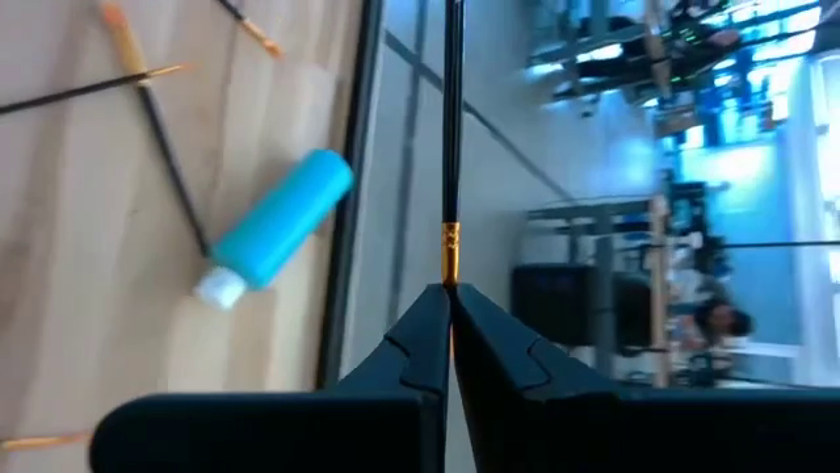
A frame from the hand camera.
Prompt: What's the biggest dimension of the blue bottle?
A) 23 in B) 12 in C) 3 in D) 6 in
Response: D) 6 in

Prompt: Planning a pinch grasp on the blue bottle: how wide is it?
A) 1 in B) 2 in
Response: B) 2 in

